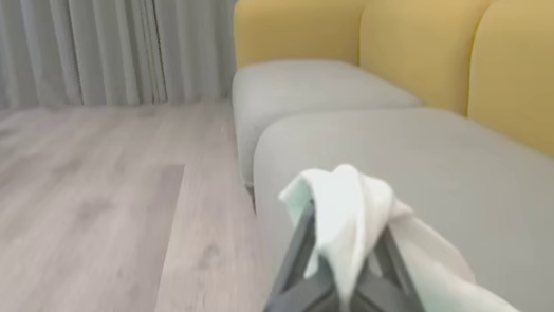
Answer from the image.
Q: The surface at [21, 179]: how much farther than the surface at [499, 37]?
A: 0.86 meters
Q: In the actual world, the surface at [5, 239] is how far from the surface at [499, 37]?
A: 1.49 meters
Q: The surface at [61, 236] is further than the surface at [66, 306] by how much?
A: 0.36 meters
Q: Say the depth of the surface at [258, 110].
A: 1.58 meters
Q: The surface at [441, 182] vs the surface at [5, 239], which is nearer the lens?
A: The surface at [441, 182]
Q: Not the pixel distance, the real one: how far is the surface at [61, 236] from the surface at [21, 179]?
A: 0.65 meters
